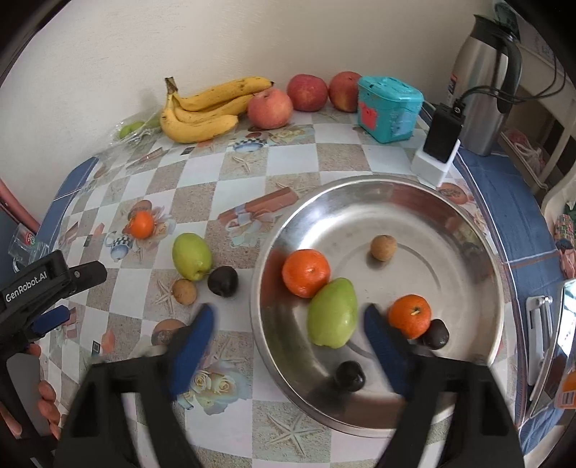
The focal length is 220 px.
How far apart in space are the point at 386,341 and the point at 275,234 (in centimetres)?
12.9

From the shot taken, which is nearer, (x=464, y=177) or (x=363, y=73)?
(x=464, y=177)

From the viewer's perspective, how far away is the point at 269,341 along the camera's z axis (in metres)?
0.150

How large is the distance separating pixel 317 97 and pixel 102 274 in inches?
15.13

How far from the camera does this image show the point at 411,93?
0.207 m

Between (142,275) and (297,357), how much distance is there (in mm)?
201

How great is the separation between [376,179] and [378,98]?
12.8 centimetres

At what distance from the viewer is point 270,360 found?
0.140m

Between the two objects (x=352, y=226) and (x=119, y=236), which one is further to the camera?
(x=119, y=236)

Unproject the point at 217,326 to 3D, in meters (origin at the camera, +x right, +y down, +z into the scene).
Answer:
(-0.064, 0.073, 0.188)

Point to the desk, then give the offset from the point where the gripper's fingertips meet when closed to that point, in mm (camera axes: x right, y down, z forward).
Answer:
(243, 327), offset (-40, 35, 56)

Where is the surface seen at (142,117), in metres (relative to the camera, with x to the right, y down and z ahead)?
(-0.352, -0.316, 0.381)

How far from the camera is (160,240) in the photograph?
24.5cm

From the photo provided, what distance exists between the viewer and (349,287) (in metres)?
0.158

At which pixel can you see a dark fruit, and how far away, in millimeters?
(435, 334), 142 millimeters

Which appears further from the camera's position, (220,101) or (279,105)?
(220,101)

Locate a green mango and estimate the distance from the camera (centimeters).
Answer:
(333, 312), 14.9 centimeters

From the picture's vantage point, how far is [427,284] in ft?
0.590

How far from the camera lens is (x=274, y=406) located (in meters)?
0.149

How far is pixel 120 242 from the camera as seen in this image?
0.838 feet
